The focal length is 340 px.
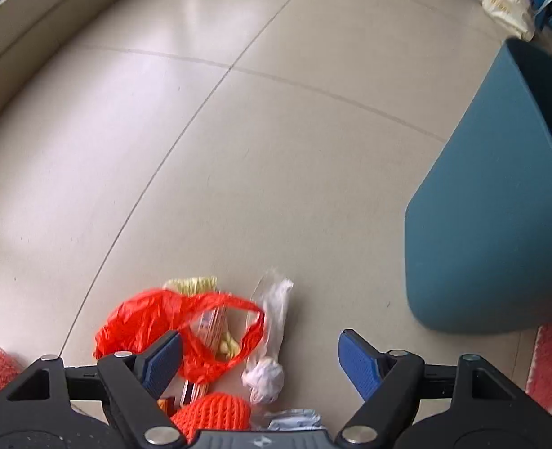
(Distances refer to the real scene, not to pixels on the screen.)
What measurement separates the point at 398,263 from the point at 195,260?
0.826 ft

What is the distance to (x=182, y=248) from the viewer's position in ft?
1.289

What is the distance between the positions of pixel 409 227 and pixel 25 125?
2.170 ft

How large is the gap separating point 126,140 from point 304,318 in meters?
0.360

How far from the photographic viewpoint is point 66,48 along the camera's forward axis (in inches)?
22.59

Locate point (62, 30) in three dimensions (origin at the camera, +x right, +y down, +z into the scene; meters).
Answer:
(-0.475, -0.458, 0.551)

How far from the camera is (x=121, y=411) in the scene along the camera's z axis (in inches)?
2.38

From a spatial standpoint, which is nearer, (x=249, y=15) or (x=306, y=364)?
(x=306, y=364)

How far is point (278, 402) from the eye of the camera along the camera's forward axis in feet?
1.055

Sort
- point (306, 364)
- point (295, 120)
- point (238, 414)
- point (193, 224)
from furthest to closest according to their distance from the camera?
point (295, 120), point (193, 224), point (306, 364), point (238, 414)

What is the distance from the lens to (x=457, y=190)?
269 mm

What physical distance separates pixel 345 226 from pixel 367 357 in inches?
12.79

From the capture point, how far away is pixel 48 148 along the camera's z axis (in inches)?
17.76

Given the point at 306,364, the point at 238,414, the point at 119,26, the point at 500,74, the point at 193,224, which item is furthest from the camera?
the point at 119,26

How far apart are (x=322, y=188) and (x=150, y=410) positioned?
1.311ft

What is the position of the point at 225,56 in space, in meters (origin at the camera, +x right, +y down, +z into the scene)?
(-0.088, -0.310, 0.555)

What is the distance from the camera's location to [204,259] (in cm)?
38.9

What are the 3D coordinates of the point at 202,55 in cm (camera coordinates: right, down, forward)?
(-13.1, -31.8, 55.5)

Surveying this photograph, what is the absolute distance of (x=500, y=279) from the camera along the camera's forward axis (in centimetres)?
22.8

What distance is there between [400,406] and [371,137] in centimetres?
47.3

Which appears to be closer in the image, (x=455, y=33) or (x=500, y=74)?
(x=500, y=74)

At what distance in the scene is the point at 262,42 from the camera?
0.581 metres

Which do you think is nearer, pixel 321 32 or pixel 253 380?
pixel 253 380
